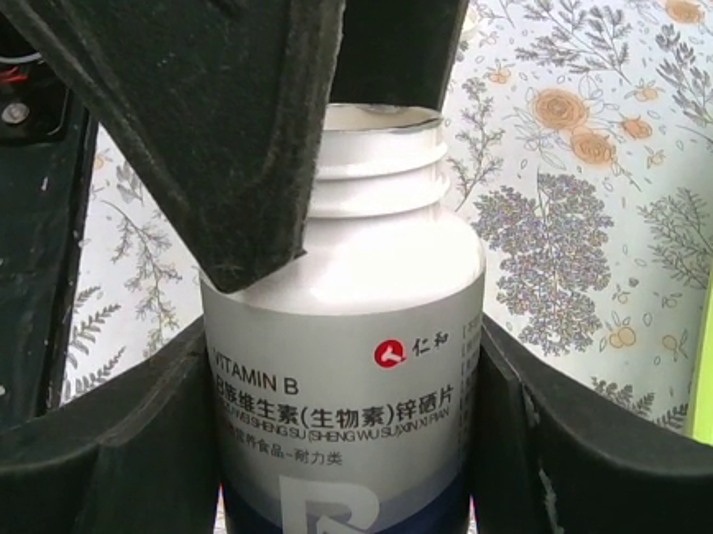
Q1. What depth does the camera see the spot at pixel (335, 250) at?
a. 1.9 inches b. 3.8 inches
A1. b

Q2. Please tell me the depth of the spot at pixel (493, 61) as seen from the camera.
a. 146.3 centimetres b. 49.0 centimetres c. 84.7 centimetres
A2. b

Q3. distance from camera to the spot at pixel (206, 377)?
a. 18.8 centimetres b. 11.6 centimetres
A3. b

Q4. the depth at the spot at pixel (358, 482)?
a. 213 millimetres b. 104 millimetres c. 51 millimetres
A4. b

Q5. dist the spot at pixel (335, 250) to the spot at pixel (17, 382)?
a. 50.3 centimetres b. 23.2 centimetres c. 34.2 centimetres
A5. c

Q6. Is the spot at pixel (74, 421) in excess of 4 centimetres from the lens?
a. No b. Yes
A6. b

